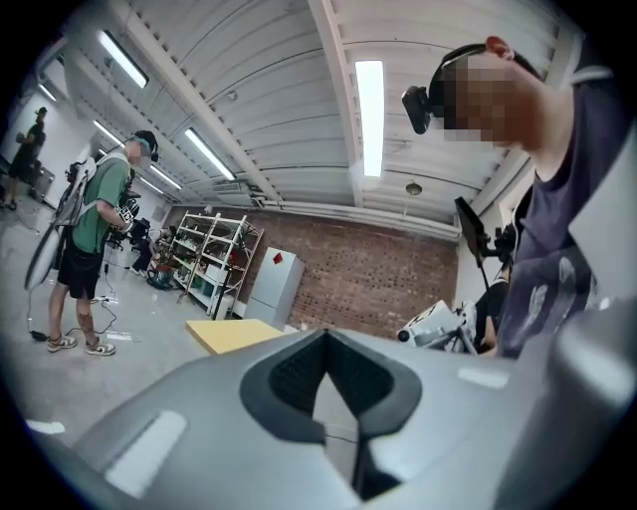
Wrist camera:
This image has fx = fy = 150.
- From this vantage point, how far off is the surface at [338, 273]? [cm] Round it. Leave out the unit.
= 252
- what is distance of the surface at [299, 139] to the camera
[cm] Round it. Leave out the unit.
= 175
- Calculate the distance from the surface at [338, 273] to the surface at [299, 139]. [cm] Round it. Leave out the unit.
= 213
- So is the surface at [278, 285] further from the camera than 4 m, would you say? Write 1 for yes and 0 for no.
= 0
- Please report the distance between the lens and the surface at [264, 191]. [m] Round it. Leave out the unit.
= 2.94
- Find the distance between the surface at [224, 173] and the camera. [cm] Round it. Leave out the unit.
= 224
